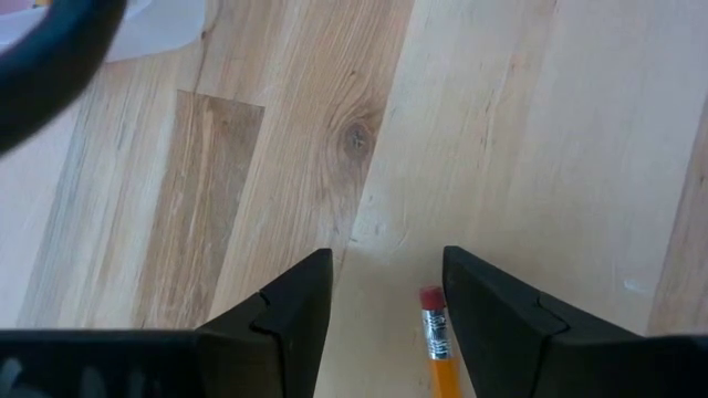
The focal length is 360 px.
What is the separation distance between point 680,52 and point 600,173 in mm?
40

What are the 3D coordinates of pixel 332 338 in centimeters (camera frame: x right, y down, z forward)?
(-0.8, 4.5, 11.8)

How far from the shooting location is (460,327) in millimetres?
91

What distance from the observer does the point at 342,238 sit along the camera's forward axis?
120 mm

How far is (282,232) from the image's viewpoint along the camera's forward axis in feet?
0.411

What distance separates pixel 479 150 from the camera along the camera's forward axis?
0.367 feet

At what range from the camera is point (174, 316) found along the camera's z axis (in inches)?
5.22

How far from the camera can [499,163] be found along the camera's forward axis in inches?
4.34

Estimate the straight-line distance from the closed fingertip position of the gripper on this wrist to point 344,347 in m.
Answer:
0.032

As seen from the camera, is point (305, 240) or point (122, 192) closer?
point (305, 240)

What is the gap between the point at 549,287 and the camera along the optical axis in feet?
0.341

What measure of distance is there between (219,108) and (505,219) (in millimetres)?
109

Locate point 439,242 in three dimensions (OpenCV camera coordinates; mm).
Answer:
(26, 12, 112)

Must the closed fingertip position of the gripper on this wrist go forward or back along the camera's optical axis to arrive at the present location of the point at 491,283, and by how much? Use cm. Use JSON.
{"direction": "back", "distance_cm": 3.1}

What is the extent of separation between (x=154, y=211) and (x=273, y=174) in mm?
52

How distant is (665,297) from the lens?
97mm

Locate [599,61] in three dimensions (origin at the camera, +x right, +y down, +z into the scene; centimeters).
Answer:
(7.2, -4.2, 10.6)

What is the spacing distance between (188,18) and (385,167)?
101 millimetres

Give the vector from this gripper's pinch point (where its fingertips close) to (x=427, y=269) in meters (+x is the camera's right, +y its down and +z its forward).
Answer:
(0.012, 0.002, 0.003)

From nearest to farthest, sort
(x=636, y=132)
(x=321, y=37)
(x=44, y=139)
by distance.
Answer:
(x=636, y=132) → (x=321, y=37) → (x=44, y=139)

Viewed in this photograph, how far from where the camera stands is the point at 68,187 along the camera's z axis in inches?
5.92

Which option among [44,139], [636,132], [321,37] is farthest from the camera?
[44,139]

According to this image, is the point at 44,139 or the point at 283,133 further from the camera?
the point at 44,139

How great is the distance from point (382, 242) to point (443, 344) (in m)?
0.036

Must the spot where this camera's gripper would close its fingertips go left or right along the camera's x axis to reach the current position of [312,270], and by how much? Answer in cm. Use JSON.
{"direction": "left", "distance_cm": 2.1}

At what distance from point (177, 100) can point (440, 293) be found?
0.122m

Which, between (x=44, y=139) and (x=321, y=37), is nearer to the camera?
(x=321, y=37)
